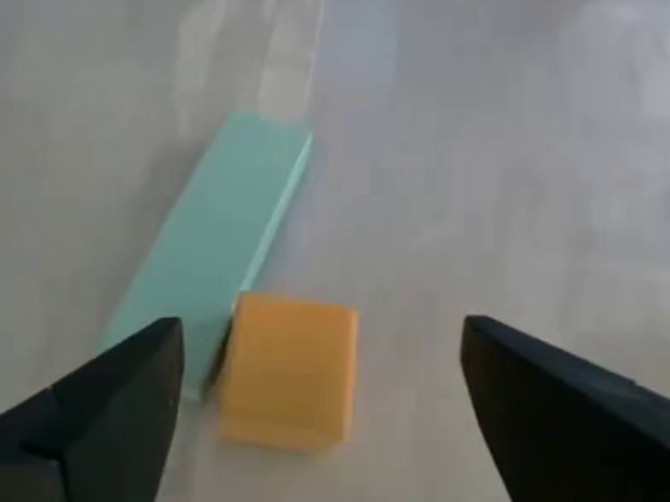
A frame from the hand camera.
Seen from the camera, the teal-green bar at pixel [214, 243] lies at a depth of 0.15 meters.
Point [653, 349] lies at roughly 0.18 meters from the camera.
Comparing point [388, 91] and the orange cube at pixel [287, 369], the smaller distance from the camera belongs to the orange cube at pixel [287, 369].
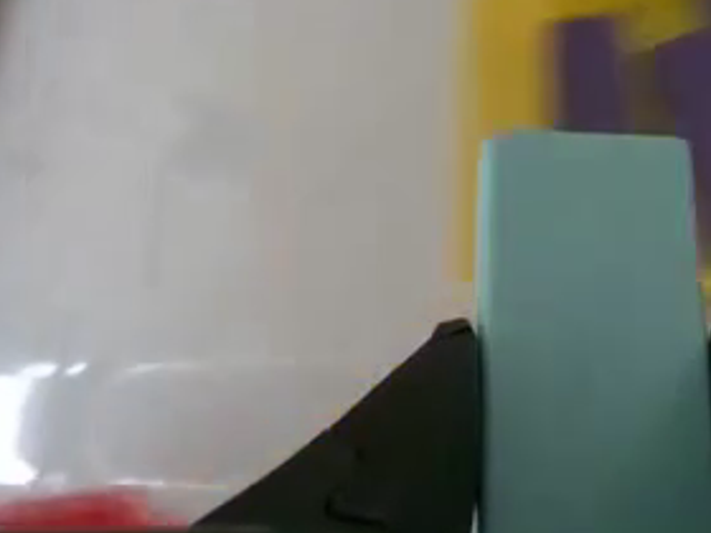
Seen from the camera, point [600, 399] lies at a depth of 0.10 meters.
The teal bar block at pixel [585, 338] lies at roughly 0.10 meters from the camera.
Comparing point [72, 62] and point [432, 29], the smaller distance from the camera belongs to point [432, 29].
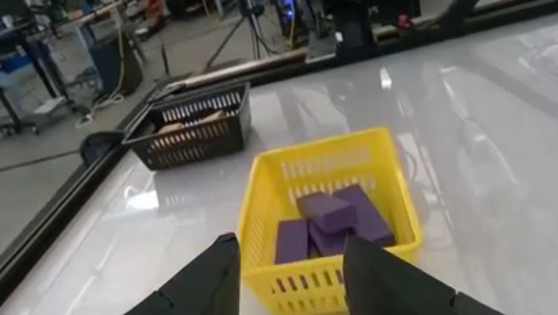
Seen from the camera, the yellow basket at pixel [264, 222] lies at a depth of 0.34 meters.
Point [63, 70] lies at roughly 5.38 meters from the camera.
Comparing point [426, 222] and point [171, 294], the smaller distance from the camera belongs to point [171, 294].
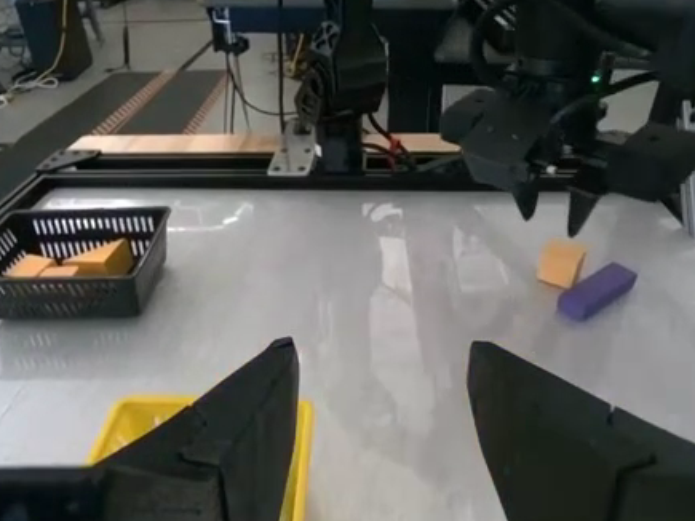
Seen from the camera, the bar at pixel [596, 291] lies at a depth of 0.46 meters.
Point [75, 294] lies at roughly 0.44 meters from the camera.
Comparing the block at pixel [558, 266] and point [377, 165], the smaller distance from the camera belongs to the block at pixel [558, 266].
